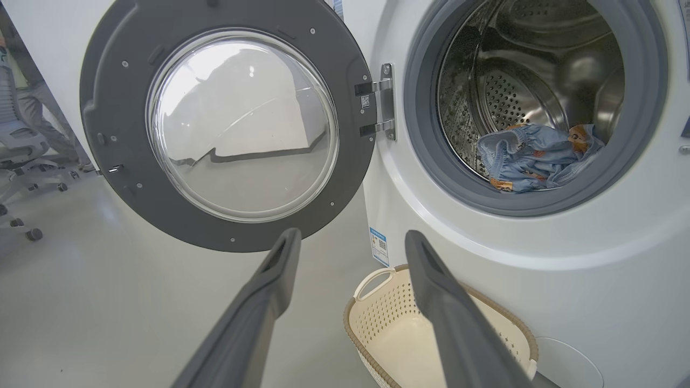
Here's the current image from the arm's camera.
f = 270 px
point (348, 172) depth (from camera) (millimetres): 503
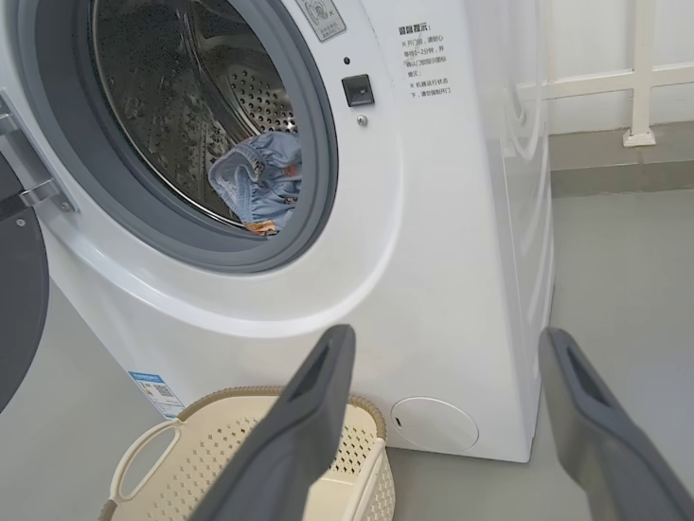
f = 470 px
point (182, 484) depth (from camera) (millimetres): 580
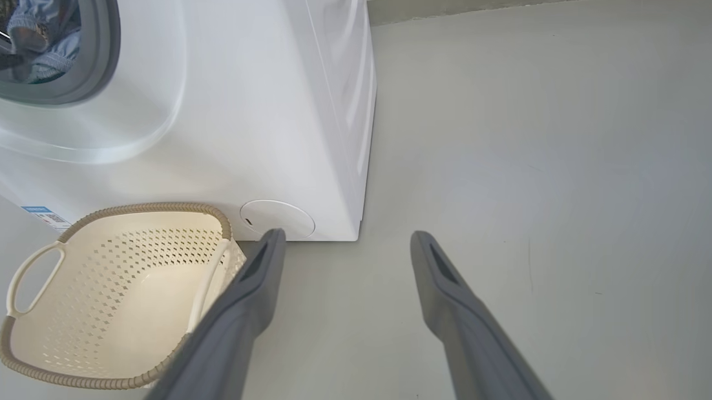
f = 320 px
point (276, 57) depth (from camera) (millimetres): 239
